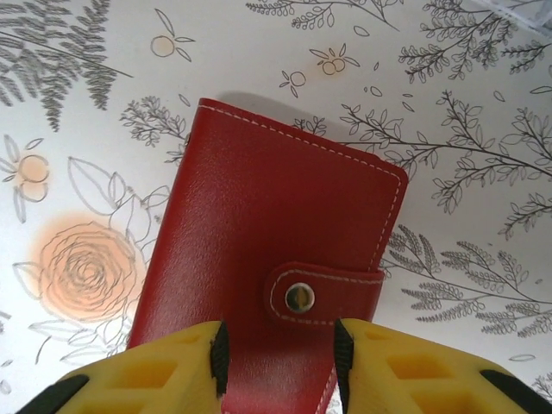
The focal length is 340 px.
- distance camera the closed red card holder at (276, 250)
Measure in m. Use a full sentence.
- The z-distance from the camera to the closed red card holder at (276, 250) is 0.112 m.
- how far away is the surface at (429, 237) from the camera in this shot
Measure in m. Use a full sentence.
- The surface at (429, 237) lies at roughly 0.135 m from the camera.
- Tell me the distance from the camera to the surface at (398, 180). Measure in m. Use a full sentence.
- Looking through the camera, the surface at (398, 180) is about 0.116 m away.
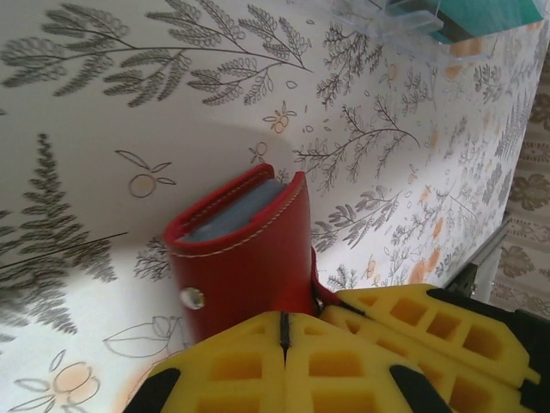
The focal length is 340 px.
- distance camera the card holder at (245, 253)
Measure in m. Use a full sentence.
- The z-distance from the camera to the card holder at (245, 253) is 0.095 m.
- how far away is the surface at (205, 232) from the camera in this shot
Measure in m. Use a full sentence.
- The surface at (205, 232) lies at roughly 0.105 m from the camera.
- Tell me the distance from the camera to the surface at (369, 142). Measure in m. Use a full sentence.
- Looking through the camera, the surface at (369, 142) is about 0.200 m away.
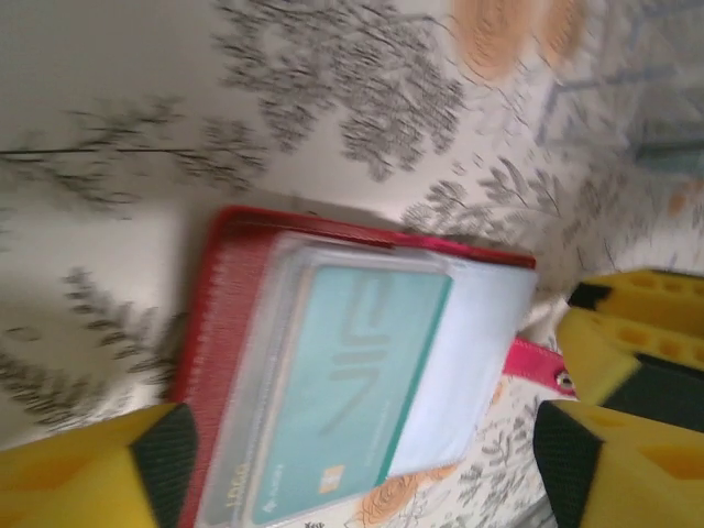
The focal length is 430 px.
- distance camera the teal credit card at (352, 384)
Measure in m. Use a full sentence.
- The z-distance from the camera to the teal credit card at (352, 384) is 0.136 m.
- how far away is the surface at (288, 369) from the camera in this shot
Measure in m. Use a full sentence.
- The surface at (288, 369) lies at roughly 0.120 m from the camera.
- Tell me the distance from the camera to the surface at (139, 136). Measure in m. Use a full sentence.
- Looking through the camera, the surface at (139, 136) is about 0.086 m away.
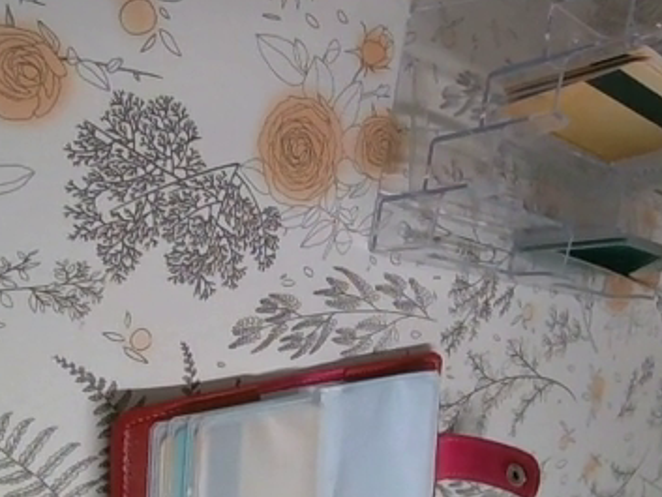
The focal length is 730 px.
- distance camera the surface at (216, 496)
Measure in m. Use a full sentence.
- The z-distance from the camera to the surface at (216, 496) is 0.249 m.
- how far away is the tan-gold card at (616, 107) from the camera in this shot
Measure in m. Use a full sentence.
- The tan-gold card at (616, 107) lies at roughly 0.268 m from the camera.
- Tell me the distance from the camera to the surface at (77, 218). Measure in m. Use a full sentence.
- Looking through the camera, the surface at (77, 218) is about 0.217 m away.
